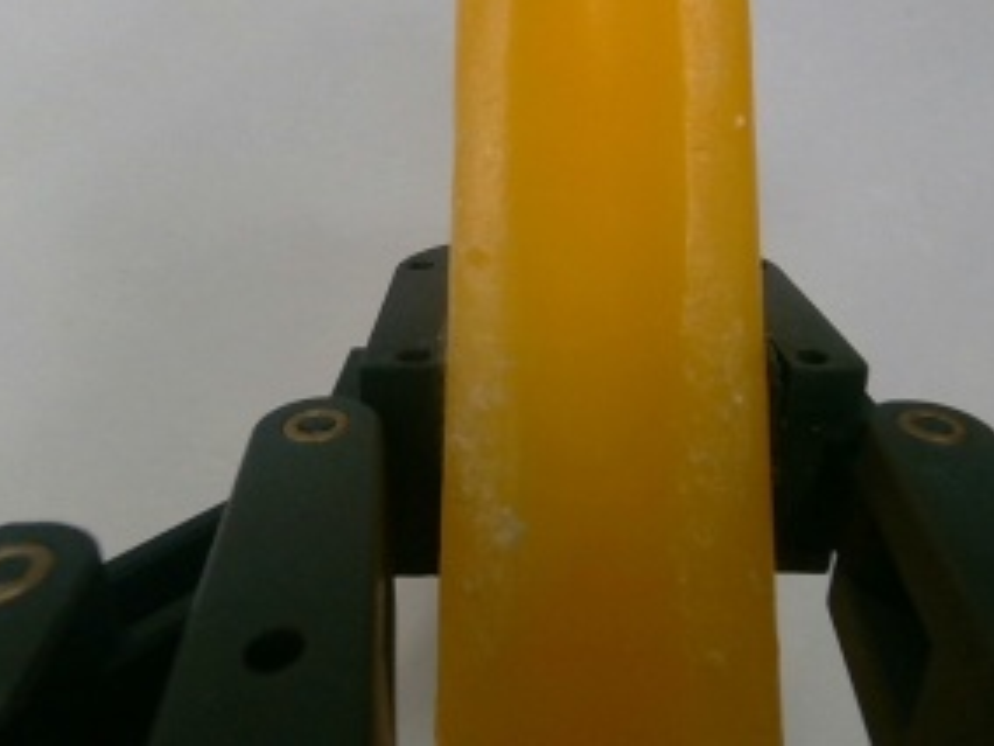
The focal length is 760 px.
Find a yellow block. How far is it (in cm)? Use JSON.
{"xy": [607, 562], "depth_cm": 7.3}
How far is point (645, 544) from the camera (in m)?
0.073
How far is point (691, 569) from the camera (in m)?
0.073
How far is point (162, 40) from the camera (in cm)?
18.2
